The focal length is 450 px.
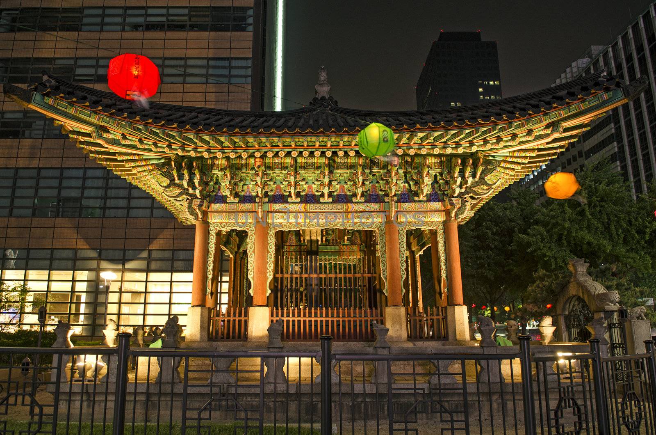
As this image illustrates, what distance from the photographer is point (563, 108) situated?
9578mm

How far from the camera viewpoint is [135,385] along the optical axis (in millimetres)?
5594

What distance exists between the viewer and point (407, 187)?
11.5 m

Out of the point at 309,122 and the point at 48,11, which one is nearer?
the point at 309,122

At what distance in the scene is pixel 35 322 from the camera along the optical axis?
25203mm

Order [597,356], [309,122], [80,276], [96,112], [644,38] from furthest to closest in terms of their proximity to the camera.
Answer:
[644,38] → [80,276] → [309,122] → [96,112] → [597,356]

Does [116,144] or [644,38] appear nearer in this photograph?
[116,144]

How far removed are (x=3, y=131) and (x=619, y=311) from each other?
3224cm

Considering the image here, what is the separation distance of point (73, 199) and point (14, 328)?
7.64 metres

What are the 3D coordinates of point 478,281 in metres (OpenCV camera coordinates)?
(9.00, 3.81, 26.97)

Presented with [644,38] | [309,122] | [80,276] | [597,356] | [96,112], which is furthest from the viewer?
[644,38]

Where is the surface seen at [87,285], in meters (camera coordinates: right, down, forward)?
(-13.55, 3.79, 25.39)

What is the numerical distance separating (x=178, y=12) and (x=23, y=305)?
20177mm

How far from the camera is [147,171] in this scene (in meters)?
11.4

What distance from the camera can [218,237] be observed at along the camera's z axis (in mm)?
11594

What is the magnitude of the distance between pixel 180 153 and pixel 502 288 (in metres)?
24.8

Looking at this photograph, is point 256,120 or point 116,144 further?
point 256,120

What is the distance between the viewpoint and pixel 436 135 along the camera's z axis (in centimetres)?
999

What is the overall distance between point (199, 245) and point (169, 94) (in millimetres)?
19816

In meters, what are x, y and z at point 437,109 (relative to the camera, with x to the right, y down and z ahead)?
(2.84, -2.80, 11.70)

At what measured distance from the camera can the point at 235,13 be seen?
29.6 metres

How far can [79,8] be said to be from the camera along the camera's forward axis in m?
29.7

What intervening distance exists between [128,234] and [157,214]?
193 centimetres
